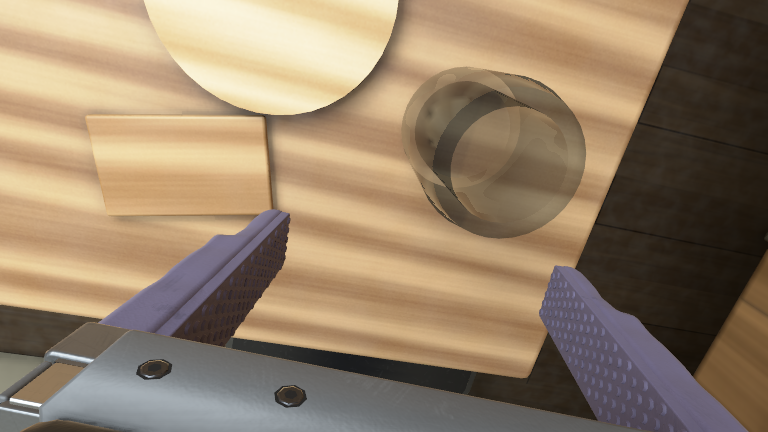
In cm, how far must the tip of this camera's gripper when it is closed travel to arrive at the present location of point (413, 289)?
21.9

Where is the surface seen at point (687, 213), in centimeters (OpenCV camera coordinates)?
(83.7, -0.7, 120.2)

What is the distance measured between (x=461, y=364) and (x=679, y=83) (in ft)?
3.36

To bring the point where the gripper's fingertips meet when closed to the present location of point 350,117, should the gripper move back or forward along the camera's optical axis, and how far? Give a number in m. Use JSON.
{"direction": "forward", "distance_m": 0.154}

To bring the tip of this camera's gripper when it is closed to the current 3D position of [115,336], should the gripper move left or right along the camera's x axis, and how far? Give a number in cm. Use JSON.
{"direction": "left", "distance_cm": 6.6}

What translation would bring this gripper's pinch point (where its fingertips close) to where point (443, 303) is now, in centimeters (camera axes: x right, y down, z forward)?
(4.2, 6.1, 22.1)

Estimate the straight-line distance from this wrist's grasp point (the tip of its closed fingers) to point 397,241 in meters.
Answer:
0.20

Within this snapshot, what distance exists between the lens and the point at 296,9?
29.6cm

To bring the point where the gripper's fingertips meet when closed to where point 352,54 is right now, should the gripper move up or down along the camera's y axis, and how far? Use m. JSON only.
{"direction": "up", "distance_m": 0.135}

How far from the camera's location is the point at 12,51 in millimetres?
306

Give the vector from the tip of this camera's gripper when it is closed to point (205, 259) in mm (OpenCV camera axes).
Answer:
(-65, -8, -59)

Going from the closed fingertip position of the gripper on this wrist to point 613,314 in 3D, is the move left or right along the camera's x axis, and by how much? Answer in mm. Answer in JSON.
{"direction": "right", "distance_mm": 60}

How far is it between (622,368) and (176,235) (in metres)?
0.34

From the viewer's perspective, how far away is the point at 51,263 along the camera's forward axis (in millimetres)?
365

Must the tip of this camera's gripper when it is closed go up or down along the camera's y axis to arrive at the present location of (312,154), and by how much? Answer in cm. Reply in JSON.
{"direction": "up", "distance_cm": 6.9}

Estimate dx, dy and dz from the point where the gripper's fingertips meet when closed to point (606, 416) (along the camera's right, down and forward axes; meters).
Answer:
(0.049, 0.036, -0.062)

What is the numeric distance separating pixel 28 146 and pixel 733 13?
135.3cm

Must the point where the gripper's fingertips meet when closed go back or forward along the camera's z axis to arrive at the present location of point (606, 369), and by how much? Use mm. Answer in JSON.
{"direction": "back", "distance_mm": 57}

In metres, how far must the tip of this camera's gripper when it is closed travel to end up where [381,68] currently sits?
0.19

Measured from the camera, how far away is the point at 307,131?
1.114 ft
